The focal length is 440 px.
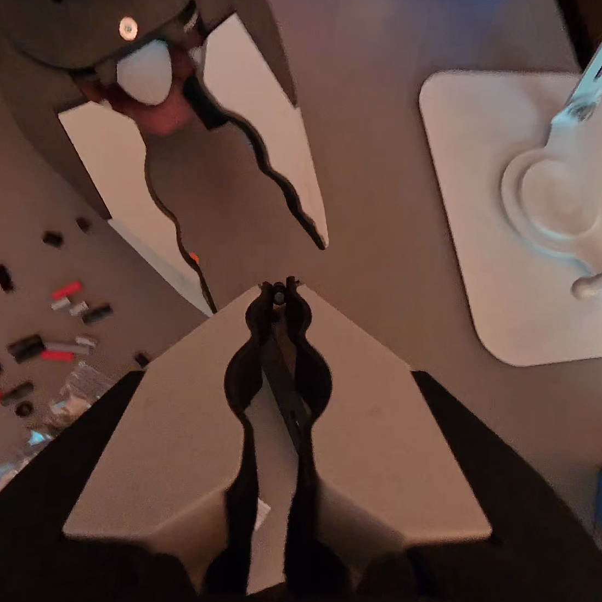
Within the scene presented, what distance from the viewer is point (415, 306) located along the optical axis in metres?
0.291

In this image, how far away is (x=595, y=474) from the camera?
0.280 metres

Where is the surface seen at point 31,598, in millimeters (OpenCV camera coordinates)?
(-34, 38, 52)

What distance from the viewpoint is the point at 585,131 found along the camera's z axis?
36.3 centimetres

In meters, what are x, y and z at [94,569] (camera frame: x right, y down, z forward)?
(-0.028, 0.036, 0.055)

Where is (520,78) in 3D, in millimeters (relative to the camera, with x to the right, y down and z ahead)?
(171, -172, 370)

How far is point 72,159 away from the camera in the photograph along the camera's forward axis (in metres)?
0.168

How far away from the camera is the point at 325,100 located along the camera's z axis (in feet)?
1.078

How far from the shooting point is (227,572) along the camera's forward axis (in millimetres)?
216

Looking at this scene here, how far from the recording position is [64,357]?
0.231 metres

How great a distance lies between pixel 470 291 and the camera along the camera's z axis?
11.79 inches

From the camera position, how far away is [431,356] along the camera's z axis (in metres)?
0.282
